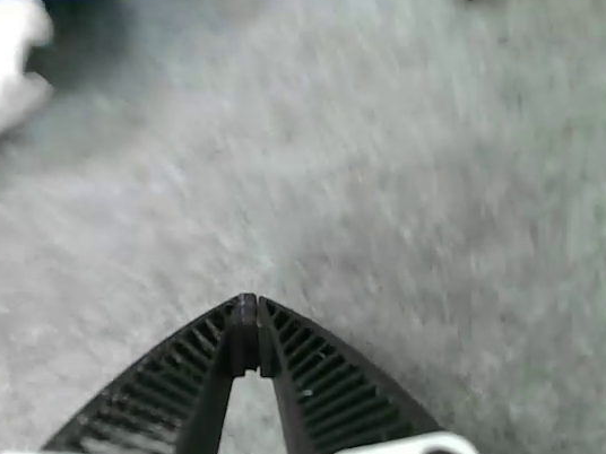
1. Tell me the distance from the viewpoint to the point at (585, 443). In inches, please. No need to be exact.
5 in
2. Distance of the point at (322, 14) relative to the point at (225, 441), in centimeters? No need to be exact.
13 cm
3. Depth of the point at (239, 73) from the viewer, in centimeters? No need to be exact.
16 cm
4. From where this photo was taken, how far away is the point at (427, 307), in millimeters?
140 mm
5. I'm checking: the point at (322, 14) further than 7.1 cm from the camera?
yes
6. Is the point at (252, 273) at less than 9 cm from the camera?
no
